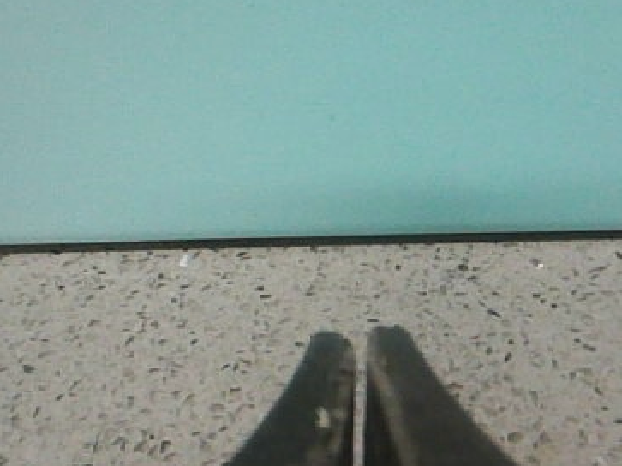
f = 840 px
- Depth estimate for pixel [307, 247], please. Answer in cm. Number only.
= 21.8
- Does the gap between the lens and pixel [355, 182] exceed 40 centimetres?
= no
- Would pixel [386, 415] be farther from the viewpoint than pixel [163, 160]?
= no
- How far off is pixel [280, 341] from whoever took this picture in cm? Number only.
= 19.4
